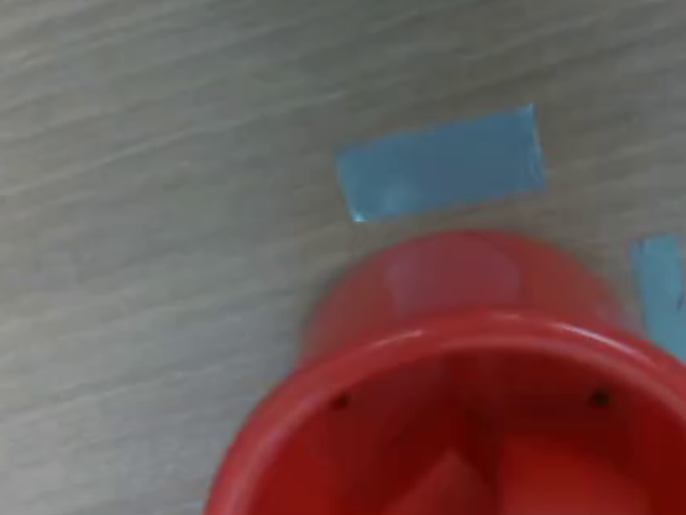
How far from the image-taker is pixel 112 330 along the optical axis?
23.6 cm

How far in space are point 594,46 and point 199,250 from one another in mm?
97

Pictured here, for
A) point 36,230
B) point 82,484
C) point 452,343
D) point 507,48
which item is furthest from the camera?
point 82,484

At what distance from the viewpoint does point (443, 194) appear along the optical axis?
0.722 feet

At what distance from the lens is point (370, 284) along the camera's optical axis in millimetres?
202

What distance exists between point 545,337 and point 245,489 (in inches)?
2.14

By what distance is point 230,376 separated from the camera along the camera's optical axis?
0.24 meters

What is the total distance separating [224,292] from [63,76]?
0.06 meters

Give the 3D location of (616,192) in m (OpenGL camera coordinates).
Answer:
(0.060, 0.014, -0.217)

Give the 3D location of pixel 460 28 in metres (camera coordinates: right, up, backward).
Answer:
(0.024, 0.048, -0.208)

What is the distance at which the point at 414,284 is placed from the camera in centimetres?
18.2

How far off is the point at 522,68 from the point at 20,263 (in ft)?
0.40

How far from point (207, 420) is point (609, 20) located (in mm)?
130

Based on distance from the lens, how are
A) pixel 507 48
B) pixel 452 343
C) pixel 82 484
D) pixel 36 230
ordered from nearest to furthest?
pixel 452 343 → pixel 507 48 → pixel 36 230 → pixel 82 484

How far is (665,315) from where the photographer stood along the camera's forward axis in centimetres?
22.6

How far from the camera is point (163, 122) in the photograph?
21.9cm

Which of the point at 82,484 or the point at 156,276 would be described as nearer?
the point at 156,276

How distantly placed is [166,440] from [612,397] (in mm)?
106

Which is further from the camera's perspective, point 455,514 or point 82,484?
point 82,484

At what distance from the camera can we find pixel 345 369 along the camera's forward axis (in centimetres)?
15.7

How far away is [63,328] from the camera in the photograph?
0.24 meters

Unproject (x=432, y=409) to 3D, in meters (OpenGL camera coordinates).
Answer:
(0.021, -0.035, -0.233)

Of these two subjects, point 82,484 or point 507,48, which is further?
point 82,484
